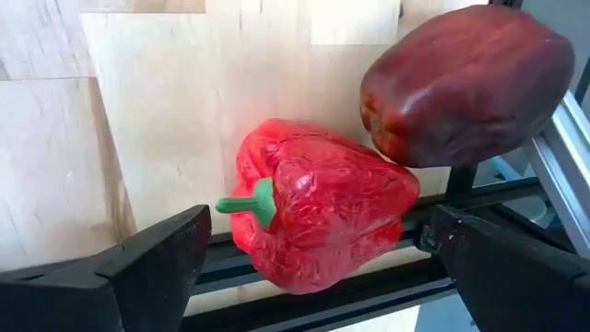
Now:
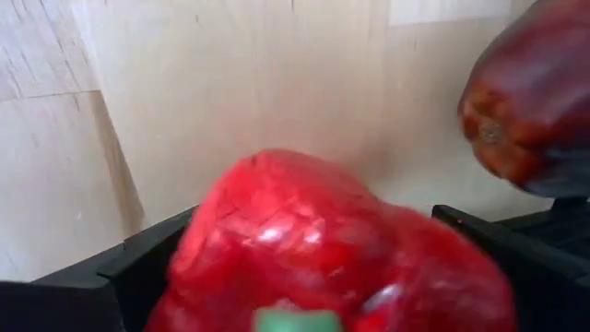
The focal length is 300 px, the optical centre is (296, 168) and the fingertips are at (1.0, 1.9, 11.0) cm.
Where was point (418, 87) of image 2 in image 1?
[334, 88]
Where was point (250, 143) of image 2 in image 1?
[209, 124]
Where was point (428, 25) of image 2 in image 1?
[338, 46]
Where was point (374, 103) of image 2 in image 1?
[304, 99]
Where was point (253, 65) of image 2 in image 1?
[212, 67]
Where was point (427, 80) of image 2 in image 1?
[340, 84]
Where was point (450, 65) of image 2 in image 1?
[356, 75]
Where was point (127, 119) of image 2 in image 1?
[116, 104]
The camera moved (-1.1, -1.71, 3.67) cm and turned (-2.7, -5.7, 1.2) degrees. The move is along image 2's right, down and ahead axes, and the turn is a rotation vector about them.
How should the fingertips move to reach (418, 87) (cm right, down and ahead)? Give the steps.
In image 1: (334, 88)
Lens distortion: small
With the camera's turn undone = (334, 88) rotated by (2.7, 5.7, -1.2) degrees = (364, 70)
Parallax in x = 364 - 418 = -54 px
Pixels from centre = 364 - 296 = 68 px
Depth = (focal length × move right - pixels from centre × move ahead) / parallax = (300 × (-1.1) - 68 × 3.67) / (-54) = (-330 - 249.56) / (-54) = -579.56 / (-54) = 10.7 cm
Right of the camera = (x - centre x) × depth / focal length = (418 - 296) × 10.7 / 300 = 4.4 cm
Down from the camera = (y - centre y) × depth / focal length = (87 - 168) × 10.7 / 300 = -2.9 cm
Offset = (right, down, depth) - fingertips = (4.4, -2.9, 10.7) - (1.0, 1.9, 11.0) = (3.4, -4.8, -0.3) cm
Is that point where the fingertips would close? no
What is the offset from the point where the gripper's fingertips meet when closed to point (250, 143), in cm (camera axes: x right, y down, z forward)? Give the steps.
In image 1: (209, 124)
Lens distortion: small
With the camera's turn undone = (209, 124) rotated by (2.7, 5.7, -1.2) degrees = (239, 112)
Parallax in y = 112 - 143 = -31 px
Pixels from centre = 112 - 168 = -56 px
Depth = (focal length × move down - pixels from centre × move ahead) / parallax = (300 × (-1.71) - (-56) × 3.67) / (-31) = (-513 - (-205.52)) / (-31) = -307.48 / (-31) = 9.9 cm
Right of the camera = (x - centre x) × depth / focal length = (250 - 296) × 9.9 / 300 = -1.5 cm
Down from the camera = (y - centre y) × depth / focal length = (143 - 168) × 9.9 / 300 = -0.8 cm
Offset = (right, down, depth) - fingertips = (-1.5, -0.8, 9.9) - (1.0, 1.9, 11.0) = (-2.5, -2.7, -1.1) cm
Is that point where the fingertips would close? no
